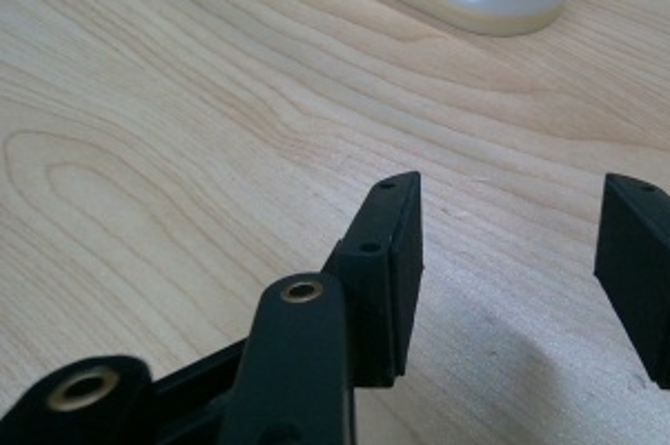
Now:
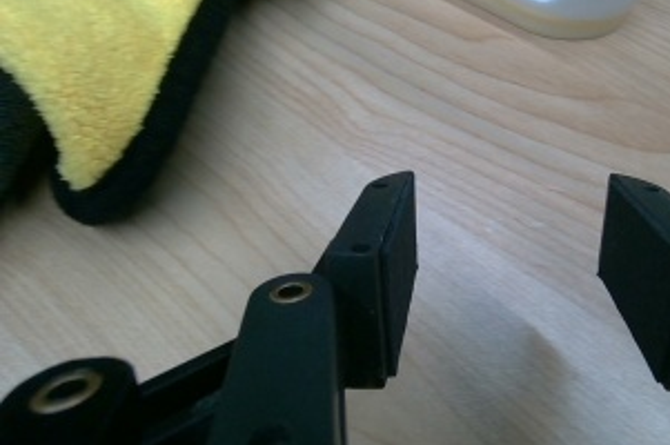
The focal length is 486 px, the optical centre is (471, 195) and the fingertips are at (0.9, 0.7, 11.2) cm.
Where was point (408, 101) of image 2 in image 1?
[341, 101]
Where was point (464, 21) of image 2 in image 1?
[398, 22]
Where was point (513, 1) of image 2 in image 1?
[445, 0]
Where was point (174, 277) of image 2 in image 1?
[101, 280]
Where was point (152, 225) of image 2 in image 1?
[78, 230]
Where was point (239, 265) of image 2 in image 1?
[167, 267]
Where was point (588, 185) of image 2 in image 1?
[515, 174]
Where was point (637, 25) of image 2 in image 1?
[570, 19]
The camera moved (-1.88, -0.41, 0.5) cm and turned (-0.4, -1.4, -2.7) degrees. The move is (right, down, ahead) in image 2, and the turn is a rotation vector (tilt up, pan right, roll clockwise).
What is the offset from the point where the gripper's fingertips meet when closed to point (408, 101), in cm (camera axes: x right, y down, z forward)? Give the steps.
Match in image 1: (341, 101)
Lens distortion: small
Corrected for the turn = (341, 101) rotated by (0.4, 1.4, 2.7) degrees = (358, 92)
Parallax in x = 358 - 408 = -50 px
Pixels from centre = 358 - 471 = -113 px
Depth = (focal length × move right - pixels from centre × move ahead) / parallax = (486 × (-1.88) - (-113) × 0.5) / (-50) = (-913.68 - (-56.5)) / (-50) = -857.18 / (-50) = 17.1 cm
Right of the camera = (x - centre x) × depth / focal length = (408 - 471) × 17.1 / 486 = -2.2 cm
Down from the camera = (y - centre y) × depth / focal length = (101 - 195) × 17.1 / 486 = -3.3 cm
From the fingertips = (right, down, depth) - fingertips = (-2.2, -3.3, 17.1) - (0.9, 0.7, 11.2) = (-3.1, -4.0, 5.9) cm
Would the fingertips close on that exact spot? no
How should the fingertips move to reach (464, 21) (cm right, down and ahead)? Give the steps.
Match in image 1: (398, 22)
Lens distortion: small
Corrected for the turn = (398, 22) rotated by (0.4, 1.4, 2.7) degrees = (418, 16)
Parallax in x = 418 - 464 = -46 px
Pixels from centre = 418 - 471 = -53 px
Depth = (focal length × move right - pixels from centre × move ahead) / parallax = (486 × (-1.88) - (-53) × 0.5) / (-46) = (-913.68 - (-26.5)) / (-46) = -887.18 / (-46) = 19.3 cm
Right of the camera = (x - centre x) × depth / focal length = (464 - 471) × 19.3 / 486 = -0.3 cm
Down from the camera = (y - centre y) × depth / focal length = (21 - 195) × 19.3 / 486 = -6.9 cm
From the fingertips = (right, down, depth) - fingertips = (-0.3, -6.9, 19.3) - (0.9, 0.7, 11.2) = (-1.2, -7.6, 8.1) cm
Would the fingertips close on that exact spot? no
